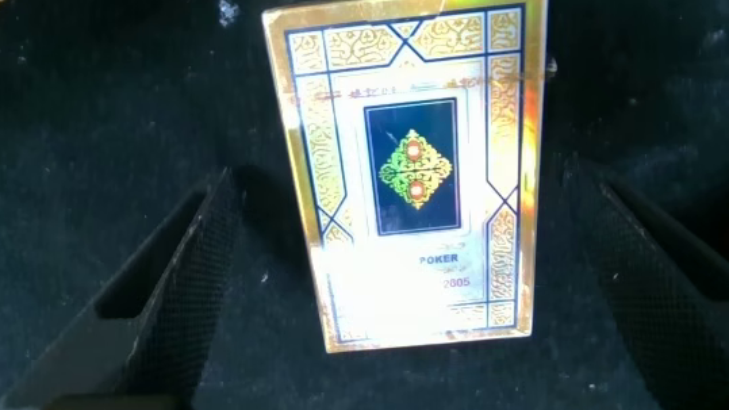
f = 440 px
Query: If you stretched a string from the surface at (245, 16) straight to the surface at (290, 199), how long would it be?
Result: 5.1 cm
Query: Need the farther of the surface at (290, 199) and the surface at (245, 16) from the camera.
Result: the surface at (290, 199)
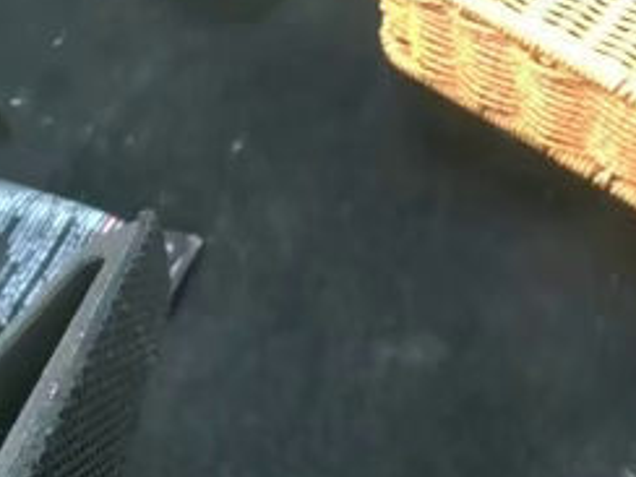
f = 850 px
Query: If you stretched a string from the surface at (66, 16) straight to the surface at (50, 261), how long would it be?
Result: 15.2 cm
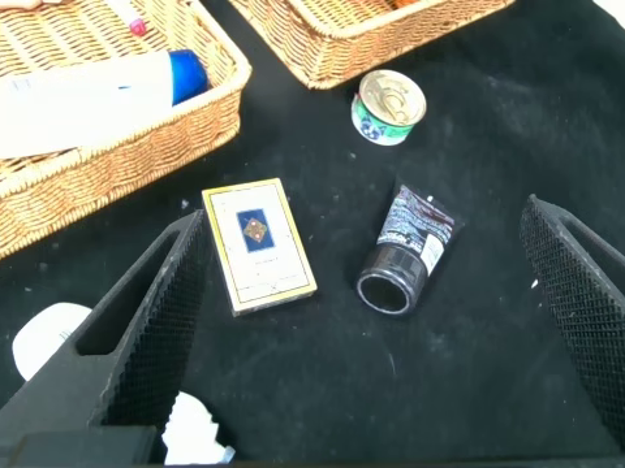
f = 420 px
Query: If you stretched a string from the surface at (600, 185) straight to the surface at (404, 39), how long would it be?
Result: 27.0 cm
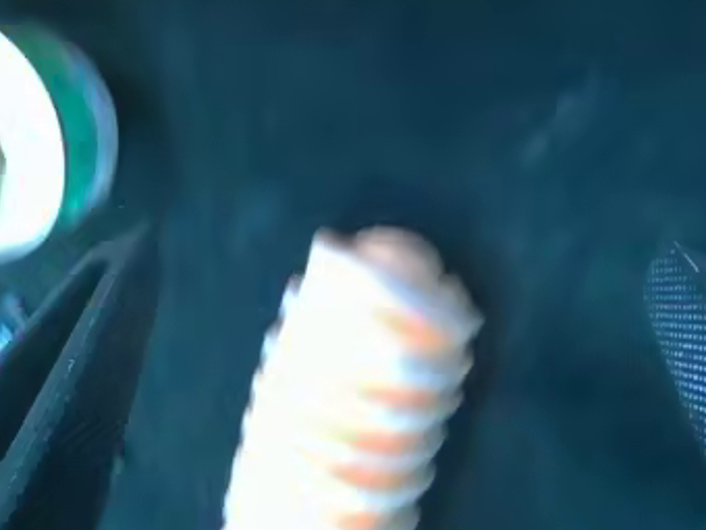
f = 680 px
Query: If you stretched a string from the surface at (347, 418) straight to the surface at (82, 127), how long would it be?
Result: 11.6 cm
